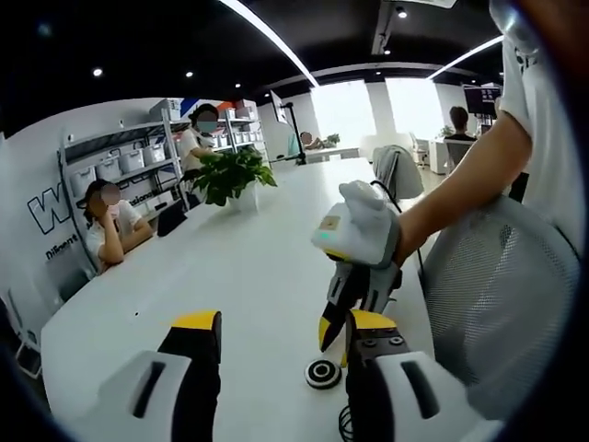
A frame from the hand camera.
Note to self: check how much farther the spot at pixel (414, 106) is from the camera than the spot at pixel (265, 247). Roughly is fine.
Close to 3.54 m.
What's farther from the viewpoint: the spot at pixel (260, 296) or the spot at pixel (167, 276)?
That's the spot at pixel (167, 276).
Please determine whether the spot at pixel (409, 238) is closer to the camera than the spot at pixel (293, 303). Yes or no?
Yes
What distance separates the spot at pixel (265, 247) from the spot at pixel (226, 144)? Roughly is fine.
Just about 3.45 m.
